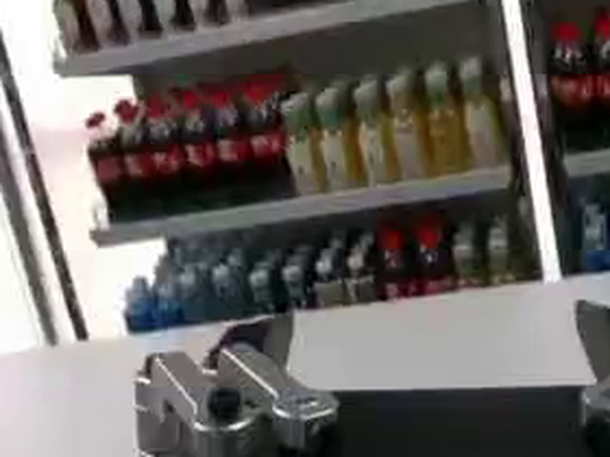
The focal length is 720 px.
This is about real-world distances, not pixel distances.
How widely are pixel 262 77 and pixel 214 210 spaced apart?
0.313 m

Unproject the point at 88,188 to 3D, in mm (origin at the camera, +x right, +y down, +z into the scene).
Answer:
(-658, -130, 2357)

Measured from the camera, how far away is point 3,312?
2.591 meters

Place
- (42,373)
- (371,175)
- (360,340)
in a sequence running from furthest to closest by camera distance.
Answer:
(371,175) > (42,373) > (360,340)

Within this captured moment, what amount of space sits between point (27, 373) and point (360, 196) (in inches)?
31.70

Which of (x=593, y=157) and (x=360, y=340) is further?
(x=593, y=157)

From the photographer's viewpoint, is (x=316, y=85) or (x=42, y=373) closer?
(x=42, y=373)

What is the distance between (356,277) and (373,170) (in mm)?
218

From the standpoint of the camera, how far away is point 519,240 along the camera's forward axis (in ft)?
4.582

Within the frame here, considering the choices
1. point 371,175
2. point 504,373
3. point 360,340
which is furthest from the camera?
point 371,175

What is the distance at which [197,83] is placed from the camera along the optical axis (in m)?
1.732

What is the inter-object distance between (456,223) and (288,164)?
372 millimetres

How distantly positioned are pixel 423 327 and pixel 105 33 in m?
1.163

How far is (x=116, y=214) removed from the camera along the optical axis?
1609 millimetres

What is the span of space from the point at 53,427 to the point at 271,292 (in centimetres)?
96.2

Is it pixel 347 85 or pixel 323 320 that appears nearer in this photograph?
pixel 323 320

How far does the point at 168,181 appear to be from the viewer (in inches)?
61.17

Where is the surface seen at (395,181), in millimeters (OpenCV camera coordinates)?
(179, -92, 1402)

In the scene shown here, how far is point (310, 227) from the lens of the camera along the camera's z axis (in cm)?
169.2

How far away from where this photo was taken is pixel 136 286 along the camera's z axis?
167.7cm

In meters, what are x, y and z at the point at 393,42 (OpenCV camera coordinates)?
(0.206, -0.433, 1.646)

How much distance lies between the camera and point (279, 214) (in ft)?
4.790

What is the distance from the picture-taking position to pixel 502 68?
46.40 inches
